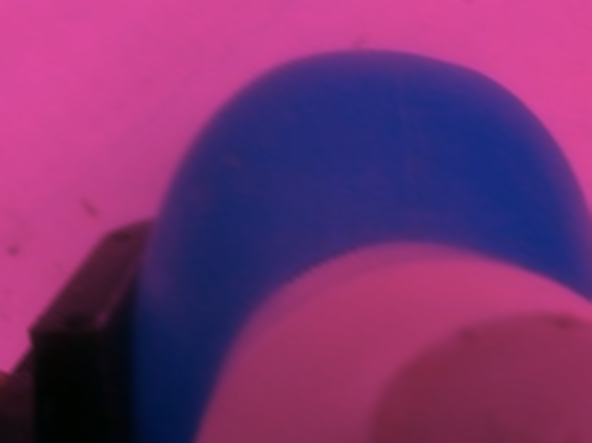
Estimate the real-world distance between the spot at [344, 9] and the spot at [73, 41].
9.5 cm

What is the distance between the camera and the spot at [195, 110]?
22.0 cm

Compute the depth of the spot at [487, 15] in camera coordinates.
22.2 cm

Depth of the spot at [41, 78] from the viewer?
21.7 cm

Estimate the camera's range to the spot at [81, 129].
21.9 cm

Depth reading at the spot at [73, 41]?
21.6 cm

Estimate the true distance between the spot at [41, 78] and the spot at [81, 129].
2.2 cm

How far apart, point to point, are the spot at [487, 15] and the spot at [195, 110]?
10.8 cm

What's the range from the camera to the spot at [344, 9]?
22.0 cm

